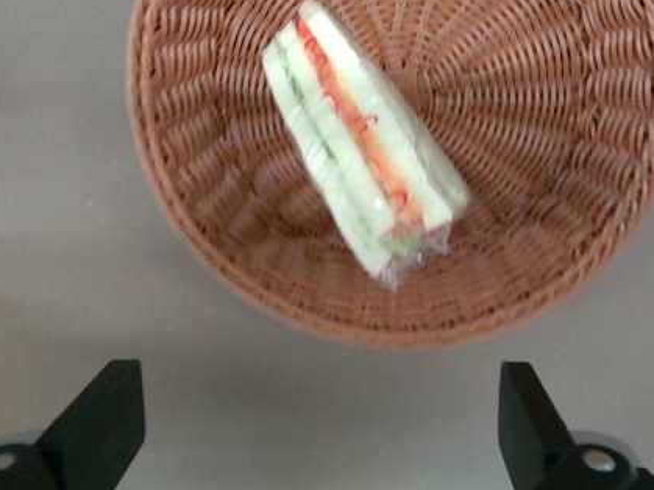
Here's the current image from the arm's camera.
To center the sandwich near 359,161 on the gripper's axis, what sideways and vertical motion is required? Roughly is fine.
right by 1 cm, up by 4 cm
To center the basket near 554,28 on the gripper's axis, what sideways and vertical motion is required? Roughly is fine.
right by 12 cm, up by 10 cm
How far is it, along the gripper's heading, from the fingertips to the sandwich near 359,161? Roughly is fine.
12 cm
What's the remaining forward stroke to the basket near 554,28? Roughly is fine.
20 cm
